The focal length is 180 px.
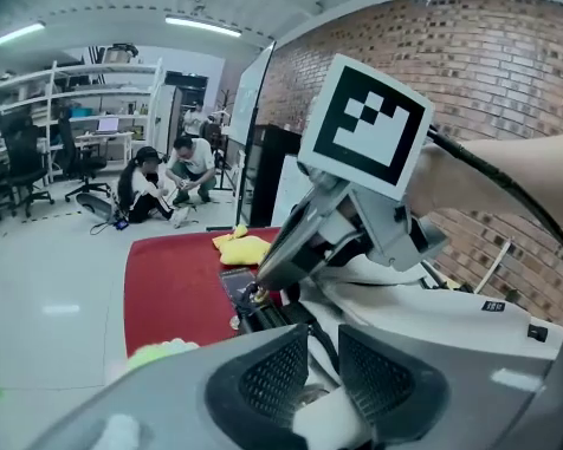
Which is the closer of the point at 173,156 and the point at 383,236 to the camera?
the point at 383,236

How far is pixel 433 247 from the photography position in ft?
0.383

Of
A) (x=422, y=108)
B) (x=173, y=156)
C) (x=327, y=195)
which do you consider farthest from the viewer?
(x=173, y=156)

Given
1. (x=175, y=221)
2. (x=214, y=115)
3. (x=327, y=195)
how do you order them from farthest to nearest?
(x=214, y=115), (x=175, y=221), (x=327, y=195)

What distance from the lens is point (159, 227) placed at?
163.0 centimetres

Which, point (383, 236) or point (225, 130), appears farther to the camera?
point (225, 130)

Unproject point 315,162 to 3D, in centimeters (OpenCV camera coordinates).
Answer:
(1.6, -3.2, 8.8)

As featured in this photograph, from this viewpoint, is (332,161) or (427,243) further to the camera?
(427,243)

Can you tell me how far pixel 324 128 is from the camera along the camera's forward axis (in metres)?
0.082

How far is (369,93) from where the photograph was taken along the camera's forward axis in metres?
0.073

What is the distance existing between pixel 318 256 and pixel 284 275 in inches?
1.39

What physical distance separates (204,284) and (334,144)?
0.225m

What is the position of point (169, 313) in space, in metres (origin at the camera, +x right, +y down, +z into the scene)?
(-0.131, 0.097, 0.181)

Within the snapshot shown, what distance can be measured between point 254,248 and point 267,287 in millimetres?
120

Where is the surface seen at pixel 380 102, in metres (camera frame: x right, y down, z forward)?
(0.047, -0.065, 0.073)

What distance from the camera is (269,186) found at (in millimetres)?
1770

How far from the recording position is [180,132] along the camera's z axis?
12.884 ft

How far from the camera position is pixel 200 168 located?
1.963m

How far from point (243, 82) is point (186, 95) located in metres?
2.867

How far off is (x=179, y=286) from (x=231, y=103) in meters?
4.265

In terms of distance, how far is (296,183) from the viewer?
122.3cm

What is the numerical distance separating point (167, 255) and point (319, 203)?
251 millimetres

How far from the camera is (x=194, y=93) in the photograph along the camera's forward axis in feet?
11.874
